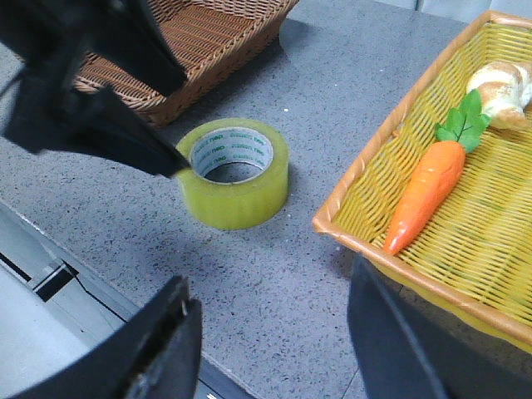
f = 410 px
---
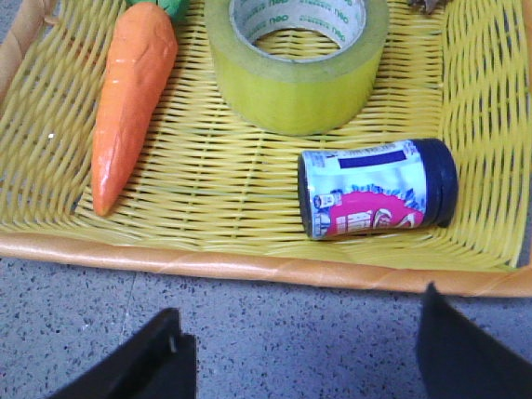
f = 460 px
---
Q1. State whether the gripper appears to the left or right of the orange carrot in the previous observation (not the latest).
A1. left

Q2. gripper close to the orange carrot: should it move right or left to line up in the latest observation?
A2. left

